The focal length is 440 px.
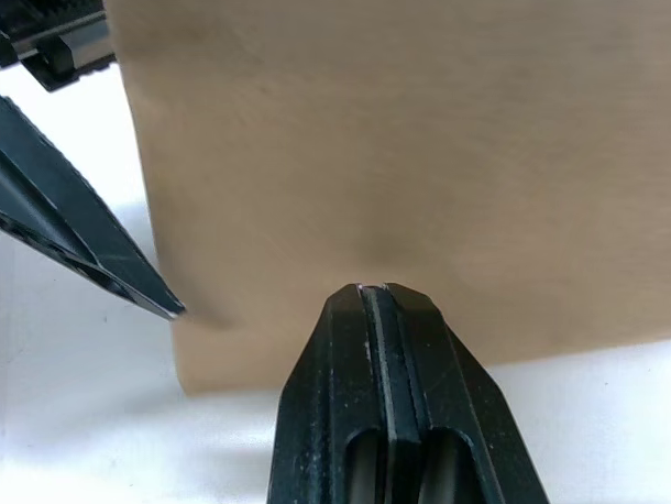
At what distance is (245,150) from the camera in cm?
8.1

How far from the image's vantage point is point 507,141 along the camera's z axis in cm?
7.3

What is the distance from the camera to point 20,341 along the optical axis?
0.478ft

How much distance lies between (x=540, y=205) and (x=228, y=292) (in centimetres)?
6.9

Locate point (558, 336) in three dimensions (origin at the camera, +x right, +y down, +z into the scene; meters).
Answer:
(0.057, 0.022, 0.111)

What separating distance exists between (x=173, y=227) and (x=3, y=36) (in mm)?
57

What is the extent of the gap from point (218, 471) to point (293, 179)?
0.093 metres

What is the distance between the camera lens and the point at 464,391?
6.2 cm

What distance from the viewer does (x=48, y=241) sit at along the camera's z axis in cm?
8.4

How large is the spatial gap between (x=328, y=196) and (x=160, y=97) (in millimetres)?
36

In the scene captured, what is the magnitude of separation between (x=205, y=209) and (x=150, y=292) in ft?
0.068

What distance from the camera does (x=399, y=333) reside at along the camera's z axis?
0.233 feet

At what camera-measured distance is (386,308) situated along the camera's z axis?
0.252 ft

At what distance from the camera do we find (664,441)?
0.128 m

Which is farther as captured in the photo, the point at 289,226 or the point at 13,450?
the point at 13,450

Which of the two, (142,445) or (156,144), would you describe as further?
(142,445)

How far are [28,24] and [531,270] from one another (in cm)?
12.3

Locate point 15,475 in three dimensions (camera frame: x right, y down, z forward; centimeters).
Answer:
(-9.3, 6.5, 12.3)

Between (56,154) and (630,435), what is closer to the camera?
(56,154)

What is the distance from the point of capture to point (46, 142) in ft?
0.279

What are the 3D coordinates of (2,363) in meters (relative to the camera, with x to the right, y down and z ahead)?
(-0.111, 0.037, 0.141)
